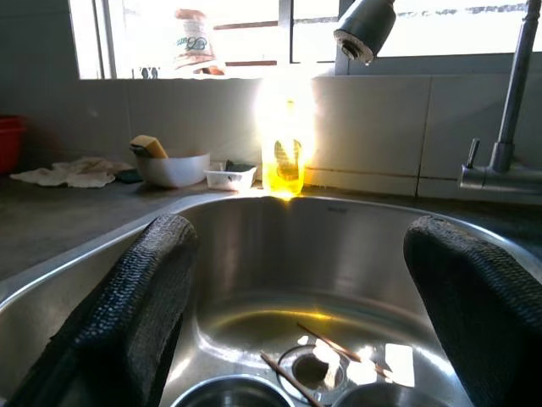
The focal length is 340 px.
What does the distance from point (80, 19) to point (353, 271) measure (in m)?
0.783

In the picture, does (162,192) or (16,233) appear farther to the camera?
(162,192)

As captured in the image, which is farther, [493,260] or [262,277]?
[262,277]

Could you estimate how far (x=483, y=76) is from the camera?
19.69 inches

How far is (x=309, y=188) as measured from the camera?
611mm

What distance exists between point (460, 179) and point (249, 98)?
0.377m

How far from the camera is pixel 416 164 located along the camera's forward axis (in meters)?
0.560

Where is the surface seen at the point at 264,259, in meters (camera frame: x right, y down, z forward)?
(-0.013, 0.102, 0.586)

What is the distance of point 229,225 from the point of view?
0.558 metres

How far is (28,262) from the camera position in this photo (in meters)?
0.327

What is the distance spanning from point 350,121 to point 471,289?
0.537 metres

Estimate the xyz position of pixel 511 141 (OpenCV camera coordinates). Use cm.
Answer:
(29.1, -7.0, 41.5)

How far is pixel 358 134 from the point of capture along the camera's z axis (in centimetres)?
58.0

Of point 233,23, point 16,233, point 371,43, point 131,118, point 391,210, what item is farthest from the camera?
point 233,23

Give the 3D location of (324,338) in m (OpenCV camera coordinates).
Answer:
(0.083, 0.219, 0.537)

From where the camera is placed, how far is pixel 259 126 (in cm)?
63.7

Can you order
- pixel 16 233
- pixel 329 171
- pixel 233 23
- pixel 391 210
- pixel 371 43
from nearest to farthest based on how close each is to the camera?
pixel 371 43 < pixel 16 233 < pixel 391 210 < pixel 329 171 < pixel 233 23

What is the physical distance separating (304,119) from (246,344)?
38.5 centimetres

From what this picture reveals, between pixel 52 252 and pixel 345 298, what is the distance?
0.433 m

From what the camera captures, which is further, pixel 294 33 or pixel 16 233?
pixel 294 33

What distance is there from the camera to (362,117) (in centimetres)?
57.1

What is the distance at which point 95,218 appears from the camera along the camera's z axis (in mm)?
456

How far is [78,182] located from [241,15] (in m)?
0.580
